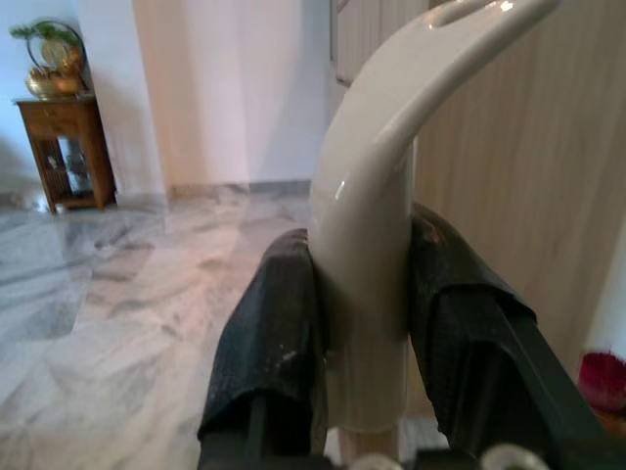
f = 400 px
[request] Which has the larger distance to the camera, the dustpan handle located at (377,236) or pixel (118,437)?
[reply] pixel (118,437)
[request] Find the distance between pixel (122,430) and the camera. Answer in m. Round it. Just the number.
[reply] 0.92
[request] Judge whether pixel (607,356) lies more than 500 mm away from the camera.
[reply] Yes.
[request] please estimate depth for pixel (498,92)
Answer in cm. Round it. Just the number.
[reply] 63
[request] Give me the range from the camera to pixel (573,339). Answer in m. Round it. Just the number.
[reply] 0.85
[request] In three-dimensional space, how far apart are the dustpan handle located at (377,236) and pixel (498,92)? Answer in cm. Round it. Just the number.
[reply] 66
